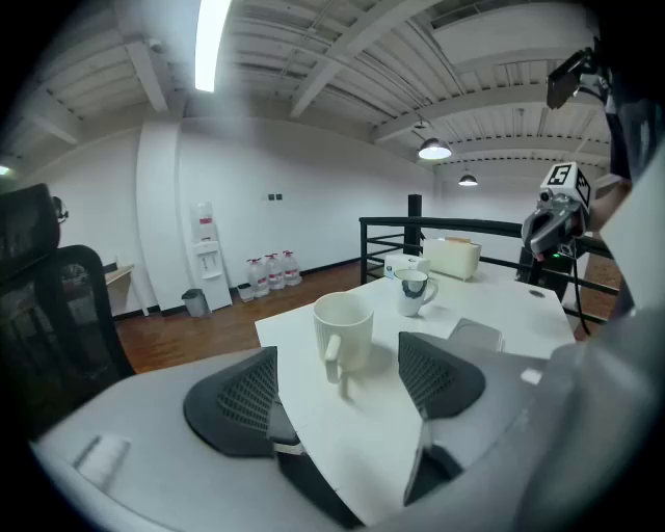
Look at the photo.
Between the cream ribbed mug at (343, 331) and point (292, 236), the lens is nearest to the cream ribbed mug at (343, 331).
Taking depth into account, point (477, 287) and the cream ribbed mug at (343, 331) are 0.50 metres apart.
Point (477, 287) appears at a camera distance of 0.41 metres.
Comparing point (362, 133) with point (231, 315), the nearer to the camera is point (231, 315).
